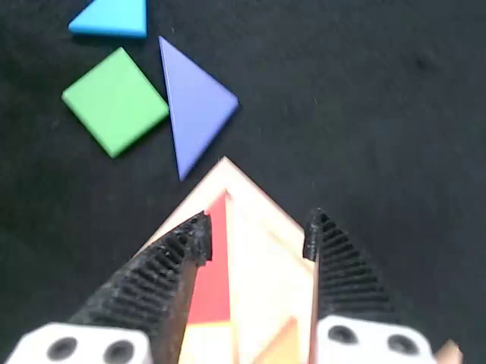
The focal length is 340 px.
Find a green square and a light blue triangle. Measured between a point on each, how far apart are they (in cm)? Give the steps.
Green square: at (114, 100), depth ~ 16.8 cm
Light blue triangle: at (114, 19), depth ~ 16.6 cm
Offset across the image ~ 3.8 cm
Depth offset = 16.8 - 16.6 = 0.2 cm
Distance = sqrt(offset across the image**2 + depth offset**2) = sqrt(3.8**2 + 0.2**2) = 3.8 cm
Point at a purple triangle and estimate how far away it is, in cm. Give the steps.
Pixel: (194, 101)
Edges: (169, 109), (237, 99)
Size in pixels = sqrt((237 - 169)**2 + (109 - 99)**2) = 69 px
Physical size ~ 3.5 cm
Depth = focal length * physical size / size in pixels = 340 * 3.5 / 69 = 17.2 cm
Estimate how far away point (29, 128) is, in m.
0.17
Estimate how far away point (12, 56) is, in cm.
16.3
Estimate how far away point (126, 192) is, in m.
0.18
